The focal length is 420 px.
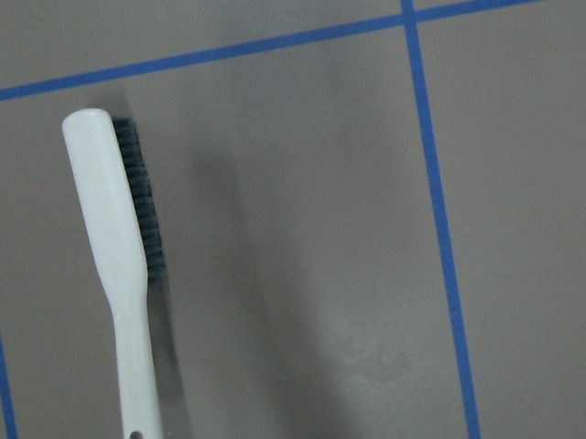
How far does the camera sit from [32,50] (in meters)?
0.367

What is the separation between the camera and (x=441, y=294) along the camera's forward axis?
348 millimetres

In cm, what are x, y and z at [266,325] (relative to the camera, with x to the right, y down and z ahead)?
(-2.3, 9.1, 36.0)

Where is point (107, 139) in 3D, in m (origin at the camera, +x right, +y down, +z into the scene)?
(-0.138, -0.058, 0.314)

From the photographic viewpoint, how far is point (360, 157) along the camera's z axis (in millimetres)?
350

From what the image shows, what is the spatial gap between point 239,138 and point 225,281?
122 millimetres

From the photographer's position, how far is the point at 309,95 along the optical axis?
0.352 m

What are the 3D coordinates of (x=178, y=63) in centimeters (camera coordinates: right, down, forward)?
(-9.8, -13.1, 35.9)

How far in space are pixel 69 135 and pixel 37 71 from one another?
0.333ft

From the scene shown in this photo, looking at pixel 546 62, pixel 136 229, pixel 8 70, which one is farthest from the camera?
pixel 8 70

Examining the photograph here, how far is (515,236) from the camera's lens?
34.3cm

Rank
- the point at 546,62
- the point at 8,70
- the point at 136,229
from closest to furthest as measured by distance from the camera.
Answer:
the point at 136,229 → the point at 546,62 → the point at 8,70

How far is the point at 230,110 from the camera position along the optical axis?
0.357 meters

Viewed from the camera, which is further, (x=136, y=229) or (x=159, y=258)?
(x=159, y=258)

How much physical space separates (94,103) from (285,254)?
21.0 centimetres

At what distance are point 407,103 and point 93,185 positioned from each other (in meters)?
0.253

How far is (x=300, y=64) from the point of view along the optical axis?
13.84 inches

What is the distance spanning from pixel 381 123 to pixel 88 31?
0.861 feet

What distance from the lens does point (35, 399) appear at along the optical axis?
376 mm

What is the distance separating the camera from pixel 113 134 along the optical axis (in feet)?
1.038

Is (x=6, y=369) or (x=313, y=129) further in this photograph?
(x=6, y=369)

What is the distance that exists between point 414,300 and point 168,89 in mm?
272

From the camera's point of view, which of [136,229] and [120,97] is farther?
[120,97]
